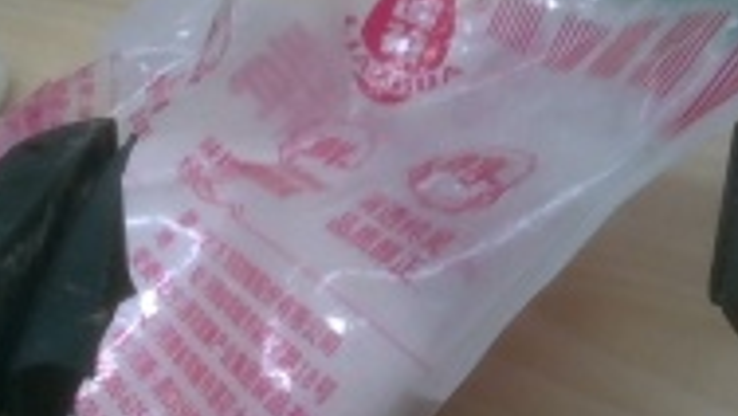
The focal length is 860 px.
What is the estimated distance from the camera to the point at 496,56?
0.532ft

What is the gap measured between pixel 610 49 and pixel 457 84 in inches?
1.18

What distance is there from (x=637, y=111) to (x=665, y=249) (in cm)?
6.5

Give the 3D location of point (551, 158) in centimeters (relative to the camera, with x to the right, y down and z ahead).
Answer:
(2.8, -0.8, 13.1)

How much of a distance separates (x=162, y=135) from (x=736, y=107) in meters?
0.100

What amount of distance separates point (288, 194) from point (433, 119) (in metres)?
0.033

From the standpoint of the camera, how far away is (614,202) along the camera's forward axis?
12.3 centimetres

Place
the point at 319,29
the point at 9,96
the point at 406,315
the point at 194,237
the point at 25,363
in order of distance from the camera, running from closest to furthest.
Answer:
the point at 25,363, the point at 406,315, the point at 194,237, the point at 319,29, the point at 9,96

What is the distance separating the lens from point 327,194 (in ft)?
0.471

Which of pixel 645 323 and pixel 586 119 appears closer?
pixel 586 119

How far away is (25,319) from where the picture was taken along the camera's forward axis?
7.4cm

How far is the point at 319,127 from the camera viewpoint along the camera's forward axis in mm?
164

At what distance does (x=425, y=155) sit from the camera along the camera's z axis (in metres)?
0.151

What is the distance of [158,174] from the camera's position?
156 mm

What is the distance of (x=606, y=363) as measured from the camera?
17.4cm

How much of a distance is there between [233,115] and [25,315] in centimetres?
9.3

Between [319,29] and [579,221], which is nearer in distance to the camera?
[579,221]

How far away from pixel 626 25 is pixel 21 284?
11.6 centimetres

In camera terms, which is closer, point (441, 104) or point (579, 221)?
point (579, 221)

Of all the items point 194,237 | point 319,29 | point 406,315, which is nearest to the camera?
point 406,315

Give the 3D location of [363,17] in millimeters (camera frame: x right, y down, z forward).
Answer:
(-1, -39, 172)

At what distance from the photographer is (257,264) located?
13.5cm

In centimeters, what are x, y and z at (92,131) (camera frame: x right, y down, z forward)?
(-3.0, -0.8, 9.1)
